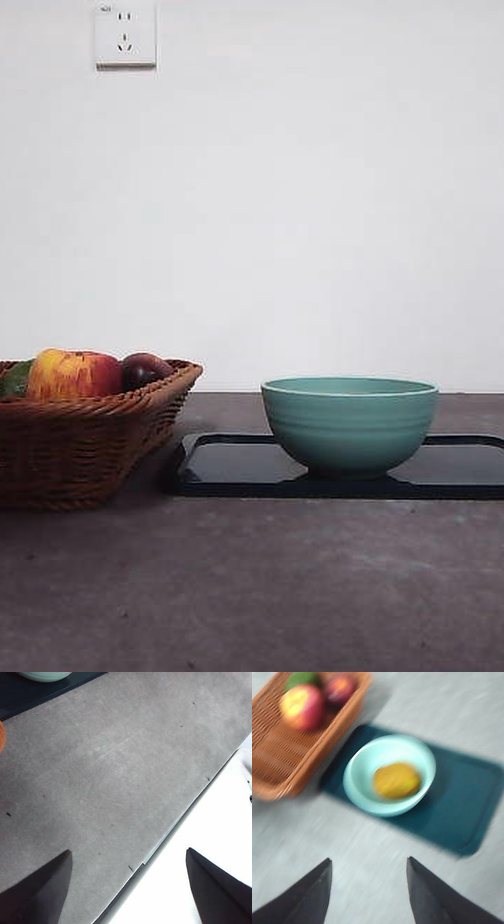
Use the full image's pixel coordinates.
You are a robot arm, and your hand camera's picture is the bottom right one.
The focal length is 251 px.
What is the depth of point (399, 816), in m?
0.379
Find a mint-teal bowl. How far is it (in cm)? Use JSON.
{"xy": [353, 781], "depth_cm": 36.6}
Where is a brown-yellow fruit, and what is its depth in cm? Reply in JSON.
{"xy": [396, 781], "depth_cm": 34.8}
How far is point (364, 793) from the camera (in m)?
0.377
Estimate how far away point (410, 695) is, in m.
0.484
